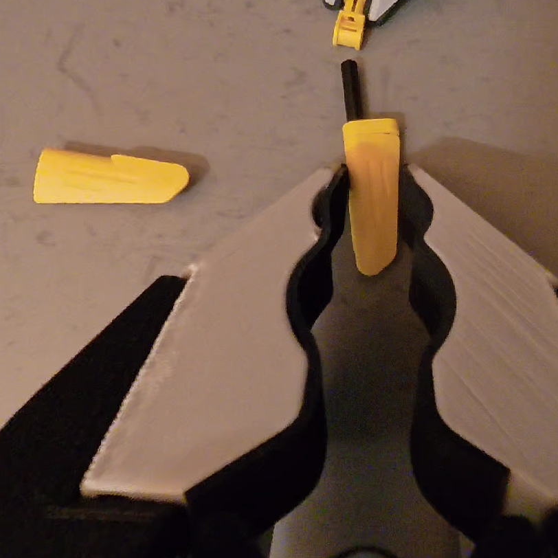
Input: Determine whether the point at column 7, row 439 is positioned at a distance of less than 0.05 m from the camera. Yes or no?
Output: No
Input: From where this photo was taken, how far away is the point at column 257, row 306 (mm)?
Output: Estimated at 93 mm.
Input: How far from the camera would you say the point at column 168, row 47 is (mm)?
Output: Around 162 mm.
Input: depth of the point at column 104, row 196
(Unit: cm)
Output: 15.1 cm from the camera.
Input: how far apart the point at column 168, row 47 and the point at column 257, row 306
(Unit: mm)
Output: Around 104 mm, point to point.
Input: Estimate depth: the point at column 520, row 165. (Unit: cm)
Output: The camera is 14.5 cm from the point at column 520, row 165.
